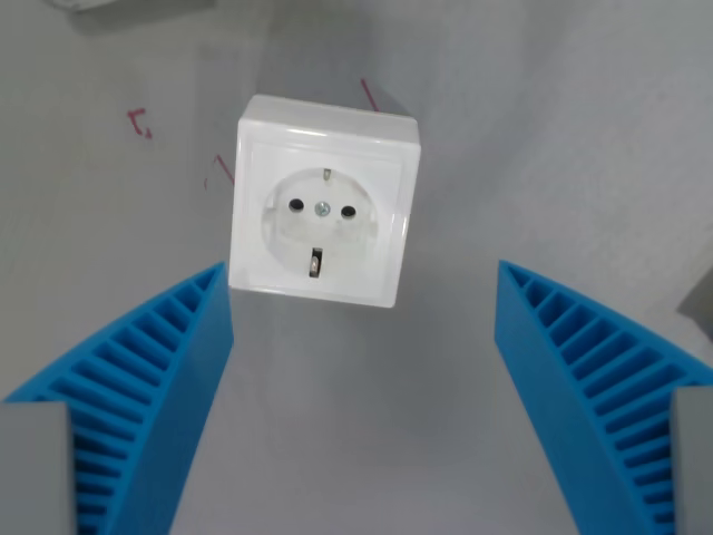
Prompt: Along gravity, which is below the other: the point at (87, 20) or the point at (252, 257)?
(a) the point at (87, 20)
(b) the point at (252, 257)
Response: a

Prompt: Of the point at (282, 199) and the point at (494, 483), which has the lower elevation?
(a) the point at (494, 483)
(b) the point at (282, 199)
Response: a

